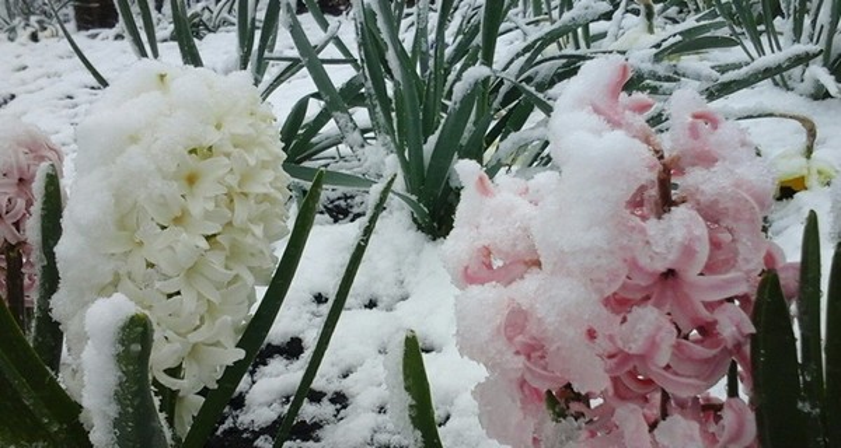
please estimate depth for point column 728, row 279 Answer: The estimated depth of point column 728, row 279 from the camera is 35.4 cm.
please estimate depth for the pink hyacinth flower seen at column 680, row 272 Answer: The estimated depth of the pink hyacinth flower seen at column 680, row 272 from the camera is 35.6 cm.
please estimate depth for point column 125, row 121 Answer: The estimated depth of point column 125, row 121 from the camera is 45.8 cm.
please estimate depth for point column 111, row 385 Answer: The estimated depth of point column 111, row 385 from the camera is 40.8 cm.
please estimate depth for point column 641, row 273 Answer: The estimated depth of point column 641, row 273 from the camera is 35.8 cm.
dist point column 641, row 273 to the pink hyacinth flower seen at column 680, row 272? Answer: Between point column 641, row 273 and the pink hyacinth flower seen at column 680, row 272, the distance is 1.2 cm.
